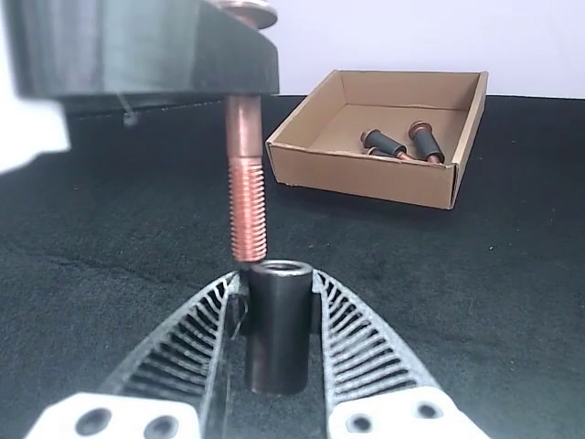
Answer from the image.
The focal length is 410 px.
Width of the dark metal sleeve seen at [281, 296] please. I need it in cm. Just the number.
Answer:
1.9
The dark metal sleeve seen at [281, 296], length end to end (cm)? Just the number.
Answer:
3.9
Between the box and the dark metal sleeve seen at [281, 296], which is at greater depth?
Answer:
box
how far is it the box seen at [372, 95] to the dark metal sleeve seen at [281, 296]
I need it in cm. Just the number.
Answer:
35.1
